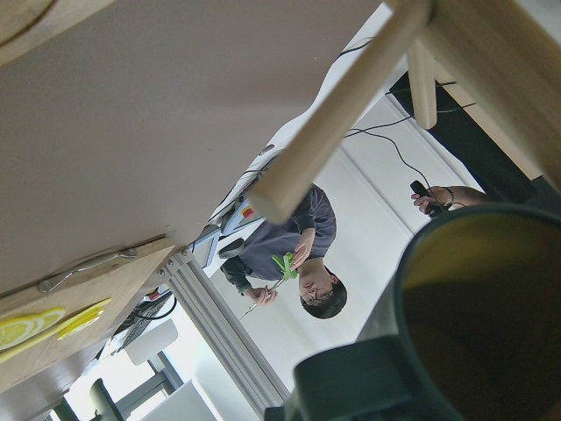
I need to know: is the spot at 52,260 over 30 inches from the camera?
no

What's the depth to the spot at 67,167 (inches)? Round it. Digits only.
11

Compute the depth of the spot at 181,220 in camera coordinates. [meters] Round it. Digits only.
0.54

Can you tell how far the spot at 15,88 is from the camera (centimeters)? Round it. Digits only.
21

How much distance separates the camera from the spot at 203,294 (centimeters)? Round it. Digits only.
62

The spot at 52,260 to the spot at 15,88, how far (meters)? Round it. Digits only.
0.24

